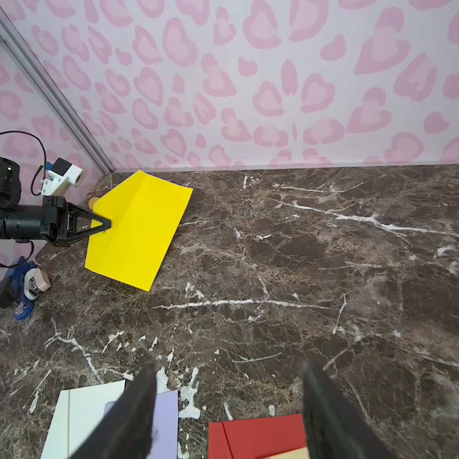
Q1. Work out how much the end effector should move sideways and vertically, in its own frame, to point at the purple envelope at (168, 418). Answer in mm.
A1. Go 77 mm left and 256 mm down.

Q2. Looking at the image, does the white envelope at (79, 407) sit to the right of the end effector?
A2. No

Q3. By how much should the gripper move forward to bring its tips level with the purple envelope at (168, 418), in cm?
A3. Approx. 12.9 cm.

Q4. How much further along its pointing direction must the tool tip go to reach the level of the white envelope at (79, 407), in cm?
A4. Estimated 15.9 cm.

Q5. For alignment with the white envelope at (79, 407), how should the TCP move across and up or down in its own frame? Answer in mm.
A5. The gripper should go 216 mm left and 288 mm down.

